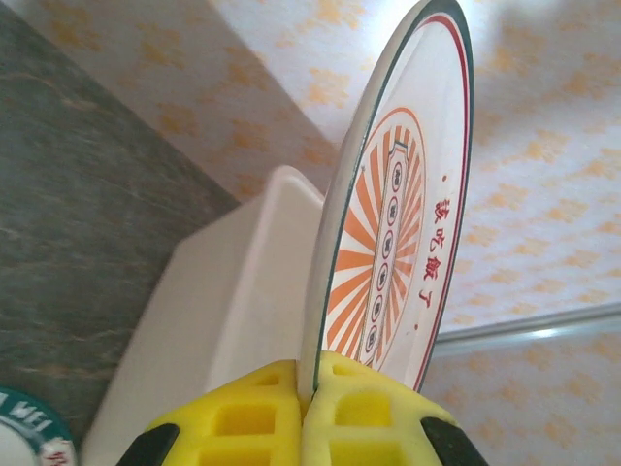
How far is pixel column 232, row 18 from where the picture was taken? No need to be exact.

roughly 39 centimetres

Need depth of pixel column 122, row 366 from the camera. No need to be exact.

roughly 35 centimetres

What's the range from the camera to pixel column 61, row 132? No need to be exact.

roughly 40 centimetres

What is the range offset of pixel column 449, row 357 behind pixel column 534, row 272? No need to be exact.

roughly 22 centimetres

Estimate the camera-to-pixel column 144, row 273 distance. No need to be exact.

roughly 43 centimetres

